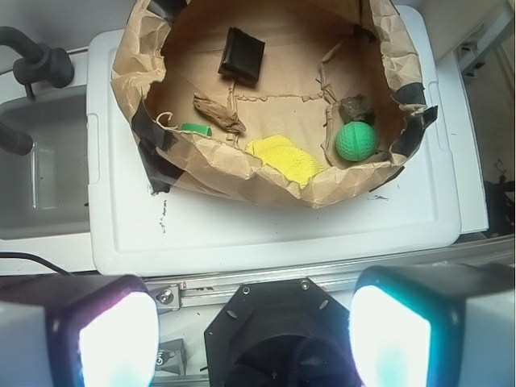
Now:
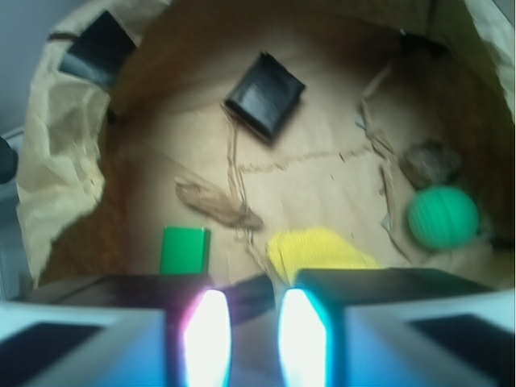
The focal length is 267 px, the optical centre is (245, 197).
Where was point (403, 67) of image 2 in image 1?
[353, 46]
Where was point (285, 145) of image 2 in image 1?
[267, 86]
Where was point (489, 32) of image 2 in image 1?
[380, 21]
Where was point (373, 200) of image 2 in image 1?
[318, 129]
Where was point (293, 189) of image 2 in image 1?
[268, 114]
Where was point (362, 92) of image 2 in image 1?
[322, 58]
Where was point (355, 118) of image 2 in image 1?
[316, 75]
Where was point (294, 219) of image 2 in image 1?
[265, 133]
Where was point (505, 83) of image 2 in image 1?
[384, 51]
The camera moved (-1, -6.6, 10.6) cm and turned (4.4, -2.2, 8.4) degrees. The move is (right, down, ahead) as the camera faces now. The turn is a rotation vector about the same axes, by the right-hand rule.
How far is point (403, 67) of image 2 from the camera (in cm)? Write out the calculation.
In image 1: (353, 46)
Lens distortion: too large to triangulate
Estimated depth ≈ 18.7 cm
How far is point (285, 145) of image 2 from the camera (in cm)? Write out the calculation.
In image 1: (267, 86)
Lens distortion: small
Without the rotation = (267, 86) rotated by (-4.4, 2.2, -8.4) degrees = (262, 106)
Disparity in y = 106 - 145 = -39 px
Pixels from centre = 106 - 197 = -91 px
Depth = (focal length · move down - pixels from centre · move ahead) / disparity = (267 · (-6.6) - (-91) · 10.6) / (-39) = (-1762.2 - (-964.6)) / (-39) = -797.6 / (-39) = 20.5 cm
